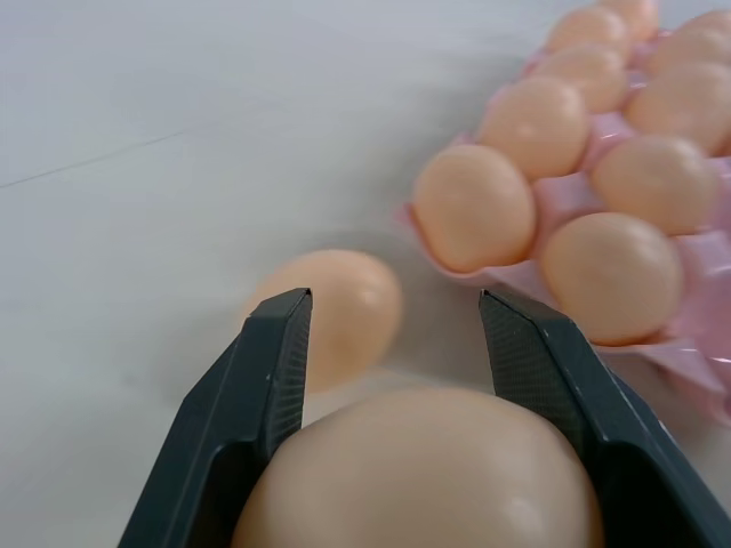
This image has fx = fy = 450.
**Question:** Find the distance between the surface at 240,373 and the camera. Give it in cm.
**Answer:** About 6.7 cm.

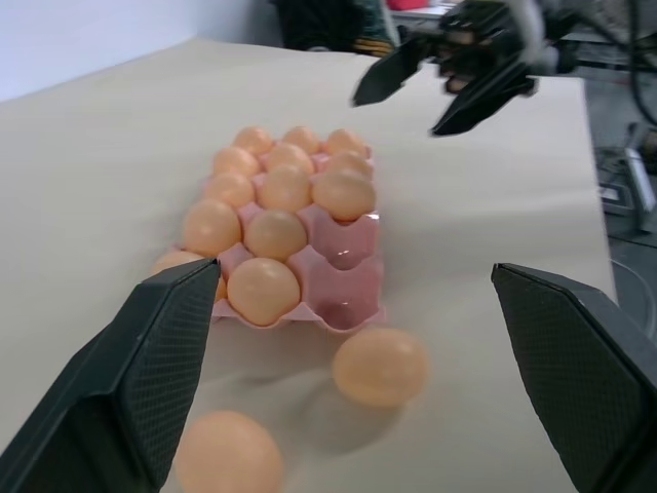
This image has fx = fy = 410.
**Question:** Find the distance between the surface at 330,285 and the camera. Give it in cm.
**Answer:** About 24.2 cm.

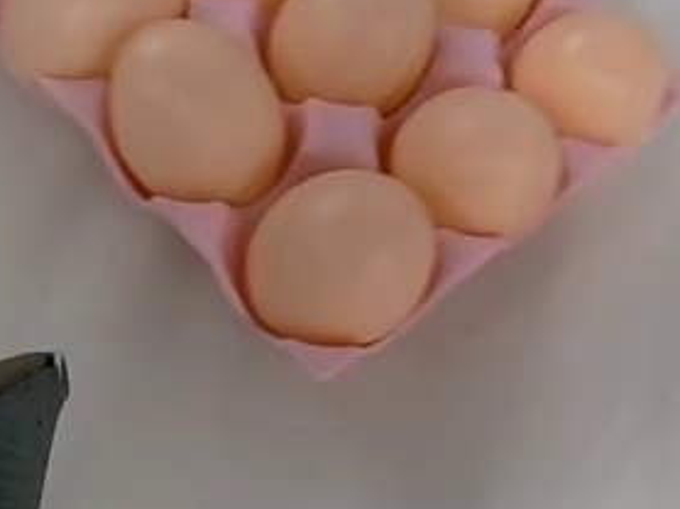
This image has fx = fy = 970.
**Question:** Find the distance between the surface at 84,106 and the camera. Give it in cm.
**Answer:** About 21.3 cm.

